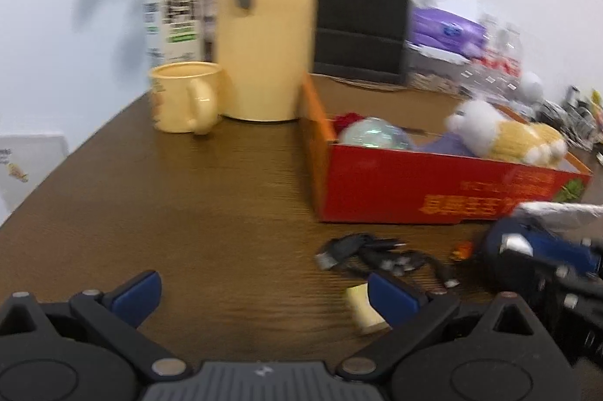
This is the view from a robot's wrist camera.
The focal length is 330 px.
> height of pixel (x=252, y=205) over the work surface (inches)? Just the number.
0.0
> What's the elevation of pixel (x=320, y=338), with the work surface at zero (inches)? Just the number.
0.0
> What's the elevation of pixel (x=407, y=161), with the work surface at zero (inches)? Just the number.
2.6
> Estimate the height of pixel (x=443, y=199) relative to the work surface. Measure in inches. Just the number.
1.3
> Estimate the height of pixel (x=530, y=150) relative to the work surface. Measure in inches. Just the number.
3.3
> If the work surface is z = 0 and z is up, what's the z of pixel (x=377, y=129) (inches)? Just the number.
2.4
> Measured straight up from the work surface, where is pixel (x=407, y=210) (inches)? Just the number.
0.7
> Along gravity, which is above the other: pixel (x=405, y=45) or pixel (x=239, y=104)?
pixel (x=405, y=45)
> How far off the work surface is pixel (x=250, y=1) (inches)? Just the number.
6.6
